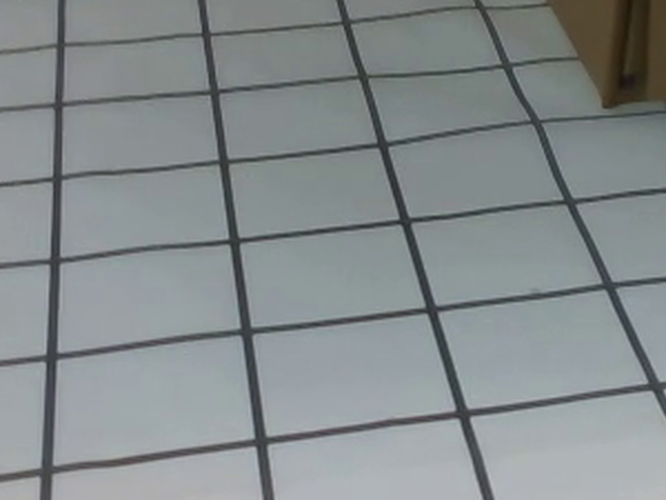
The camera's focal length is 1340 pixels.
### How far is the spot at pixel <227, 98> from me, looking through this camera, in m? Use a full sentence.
The range from the camera to the spot at pixel <227, 98> is 0.418m.

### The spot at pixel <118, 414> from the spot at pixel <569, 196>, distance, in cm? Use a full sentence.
The real-world distance between the spot at pixel <118, 414> and the spot at pixel <569, 196> is approximately 14.0cm.

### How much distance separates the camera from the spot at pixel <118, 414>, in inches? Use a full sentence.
The camera is separated from the spot at pixel <118, 414> by 12.3in.

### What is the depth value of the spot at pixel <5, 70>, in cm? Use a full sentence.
Along the camera's viewing axis, the spot at pixel <5, 70> is 43.4cm out.

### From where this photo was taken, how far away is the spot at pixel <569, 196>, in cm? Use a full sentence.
From where the picture was taken, the spot at pixel <569, 196> is about 37.3cm away.

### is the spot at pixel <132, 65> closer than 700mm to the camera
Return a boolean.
True

